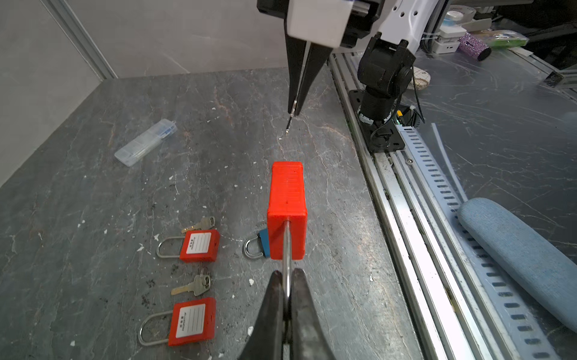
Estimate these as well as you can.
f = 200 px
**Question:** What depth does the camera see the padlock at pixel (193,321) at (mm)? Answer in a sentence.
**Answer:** The padlock at pixel (193,321) sits 236 mm from the camera.

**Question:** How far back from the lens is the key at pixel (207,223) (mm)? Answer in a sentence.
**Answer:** In this image, the depth of the key at pixel (207,223) is roughly 327 mm.

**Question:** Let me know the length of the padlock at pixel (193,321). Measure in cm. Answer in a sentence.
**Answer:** The estimated length of the padlock at pixel (193,321) is 10 cm.

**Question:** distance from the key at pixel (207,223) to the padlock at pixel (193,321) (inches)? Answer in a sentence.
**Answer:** Taking depth into account, the key at pixel (207,223) and the padlock at pixel (193,321) are 5 in apart.

